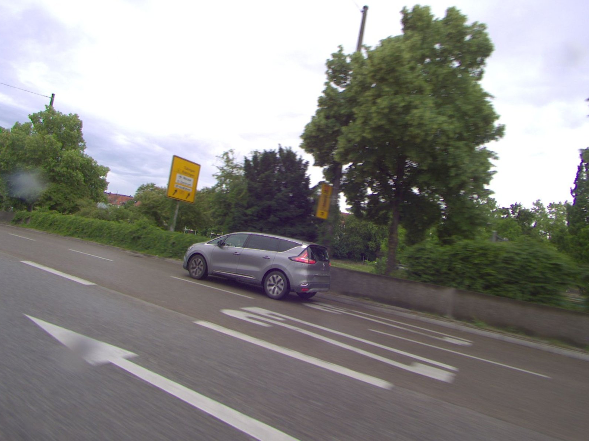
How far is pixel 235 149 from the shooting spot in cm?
1778

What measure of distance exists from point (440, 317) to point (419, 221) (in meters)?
7.03

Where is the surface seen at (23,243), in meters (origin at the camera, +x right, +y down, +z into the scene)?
(-9.77, 0.82, 13.00)

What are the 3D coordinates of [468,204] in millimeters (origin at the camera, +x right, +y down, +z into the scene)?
(6102, -525, 12791)

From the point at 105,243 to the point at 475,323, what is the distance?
17.2 m

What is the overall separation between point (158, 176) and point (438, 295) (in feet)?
44.3

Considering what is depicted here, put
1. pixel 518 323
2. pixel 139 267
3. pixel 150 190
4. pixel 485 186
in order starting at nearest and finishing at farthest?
pixel 518 323, pixel 139 267, pixel 485 186, pixel 150 190

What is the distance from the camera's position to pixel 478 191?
13.1m

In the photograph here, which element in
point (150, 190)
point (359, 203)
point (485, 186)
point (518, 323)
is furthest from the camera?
point (150, 190)

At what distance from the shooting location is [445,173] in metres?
12.5

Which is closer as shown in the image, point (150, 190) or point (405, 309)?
point (405, 309)

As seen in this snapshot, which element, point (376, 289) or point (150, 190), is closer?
point (376, 289)

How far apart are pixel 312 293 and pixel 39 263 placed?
265 inches

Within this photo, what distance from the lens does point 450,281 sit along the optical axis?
43.1ft

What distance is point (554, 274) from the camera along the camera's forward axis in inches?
379

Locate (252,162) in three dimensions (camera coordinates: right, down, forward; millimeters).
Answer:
(-1917, -2531, 16584)

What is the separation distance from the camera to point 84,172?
29.3 m

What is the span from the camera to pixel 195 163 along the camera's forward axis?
61.2 ft

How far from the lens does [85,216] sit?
2374 cm

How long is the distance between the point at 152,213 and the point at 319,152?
410 inches

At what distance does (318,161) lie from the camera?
15521 mm

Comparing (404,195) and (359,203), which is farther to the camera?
(359,203)

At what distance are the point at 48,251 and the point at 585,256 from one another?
143 feet
